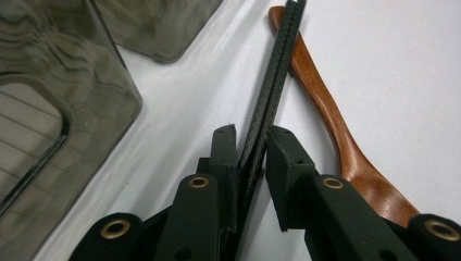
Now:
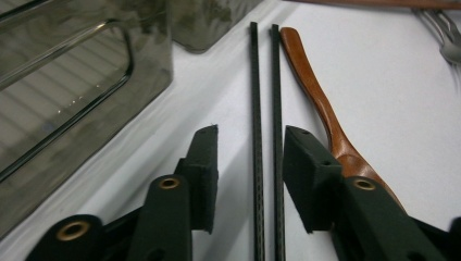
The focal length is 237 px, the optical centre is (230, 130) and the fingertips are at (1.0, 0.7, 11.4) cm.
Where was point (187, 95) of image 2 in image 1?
[163, 122]
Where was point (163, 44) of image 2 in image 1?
[110, 71]
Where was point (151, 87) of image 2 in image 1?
[115, 124]
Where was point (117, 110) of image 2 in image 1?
[70, 172]
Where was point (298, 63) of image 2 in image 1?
[293, 53]
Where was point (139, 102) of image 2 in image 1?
[103, 147]
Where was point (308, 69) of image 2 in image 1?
[306, 58]
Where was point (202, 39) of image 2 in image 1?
[172, 44]
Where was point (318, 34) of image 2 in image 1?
[314, 7]
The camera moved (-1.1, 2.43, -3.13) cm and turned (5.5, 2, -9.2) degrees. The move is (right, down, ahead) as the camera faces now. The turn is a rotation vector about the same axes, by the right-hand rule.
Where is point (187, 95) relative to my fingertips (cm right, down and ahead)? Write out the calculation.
Same point in image 1: (163, 122)
Lens distortion: small
Corrected for the turn = (163, 122) rotated by (-5.5, -2, 9.2) degrees = (154, 133)
Shift in y = 133 − 95 = 38 px
Pixels from centre = 133 − 130 = 3 px
Depth = (focal length × move down − pixels from centre × move ahead) ÷ shift = (237 × 2.43 − 3 × (-3.13)) ÷ 38 = (575.91 − (-9.39)) ÷ 38 = 585.3 ÷ 38 = 15.4 cm
Right of the camera = (x − centre x) × depth ÷ focal length = (187 − 230) × 15.4 ÷ 237 = -2.8 cm
Down from the camera = (y − centre y) × depth ÷ focal length = (95 − 130) × 15.4 ÷ 237 = -2.3 cm
Offset = (right, down, depth) − fingertips = (-2.8, -2.3, 15.4) − (1.0, 0.7, 11.4) = (-3.8, -3.0, 4.0) cm
If I closed now, would that point be between the fingertips? no
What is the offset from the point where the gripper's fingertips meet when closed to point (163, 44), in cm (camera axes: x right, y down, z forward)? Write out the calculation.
Same point in image 1: (110, 71)
Lens distortion: small
Corrected for the turn = (110, 71) rotated by (-5.5, -2, 9.2) degrees = (112, 75)
Shift in x = 112 − 163 = -51 px
Pixels from centre = 112 − 230 = -118 px
Depth = (focal length × move right − pixels from centre × move ahead) ÷ shift = (237 × (-1.1) − (-118) × (-3.13)) ÷ (-51) = (-260.7 − 369.34) ÷ (-51) = -630.04 ÷ (-51) = 12.4 cm
Right of the camera = (x − centre x) × depth ÷ focal length = (163 − 230) × 12.4 ÷ 237 = -3.5 cm
Down from the camera = (y − centre y) × depth ÷ focal length = (44 − 130) × 12.4 ÷ 237 = -4.5 cm
Offset = (right, down, depth) − fingertips = (-3.5, -4.5, 12.4) − (1.0, 0.7, 11.4) = (-4.5, -5.2, 1.0) cm
If I closed now, would that point be between the fingertips? no
